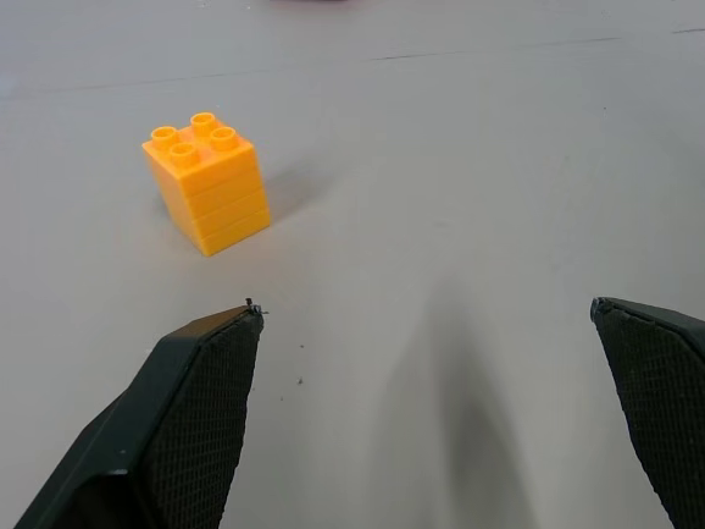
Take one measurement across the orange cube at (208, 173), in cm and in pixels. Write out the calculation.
Real size ~ 4.9 cm
Edge pixels: (189, 124), (236, 242)
Size in the image = sqrt((236 - 189)**2 + (242 - 124)**2) = 127 px
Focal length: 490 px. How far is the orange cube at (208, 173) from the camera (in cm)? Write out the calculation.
Depth = focal length * real size / size in the image = 490 * 4.9 / 127 = 18.9 cm
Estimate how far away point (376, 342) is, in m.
0.160
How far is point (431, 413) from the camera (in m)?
0.142
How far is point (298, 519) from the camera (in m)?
0.118
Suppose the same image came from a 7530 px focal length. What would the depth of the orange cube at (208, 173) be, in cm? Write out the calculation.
Depth = focal length * real size / size in the image = 7530 * 4.9 / 127 = 290.5 cm
